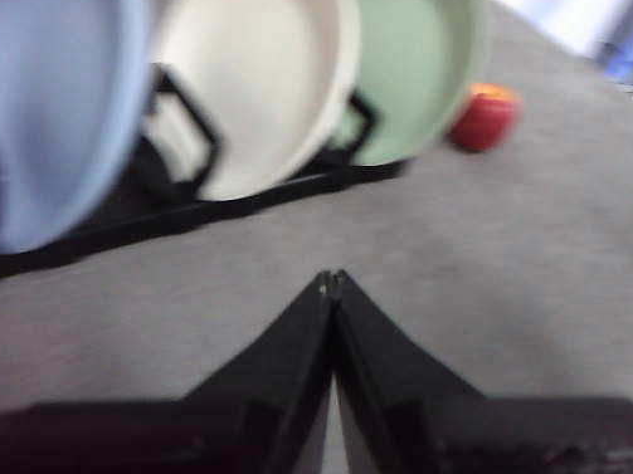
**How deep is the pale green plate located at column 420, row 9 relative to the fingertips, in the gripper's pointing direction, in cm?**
43.4 cm

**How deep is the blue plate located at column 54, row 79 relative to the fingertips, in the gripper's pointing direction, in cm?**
27.1 cm

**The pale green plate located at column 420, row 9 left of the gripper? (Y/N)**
N

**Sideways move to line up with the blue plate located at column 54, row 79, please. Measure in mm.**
183 mm to the left

